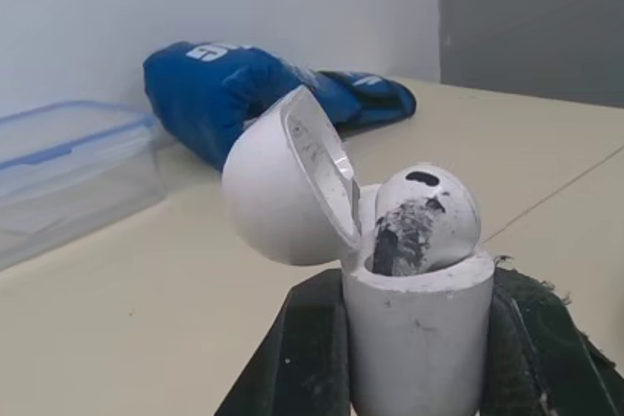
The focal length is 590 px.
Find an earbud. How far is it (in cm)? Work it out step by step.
Location: (428, 222)
Edge pixels: (377, 220), (479, 220)
Size in the image = 479 - 377 = 102 px
Actual size ≈ 1.4 cm
Depth = focal length · actual size / size in the image = 590 · 1.4 / 102 = 8.1 cm
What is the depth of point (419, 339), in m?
0.073
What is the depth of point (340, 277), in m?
0.081
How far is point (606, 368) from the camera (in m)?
0.066
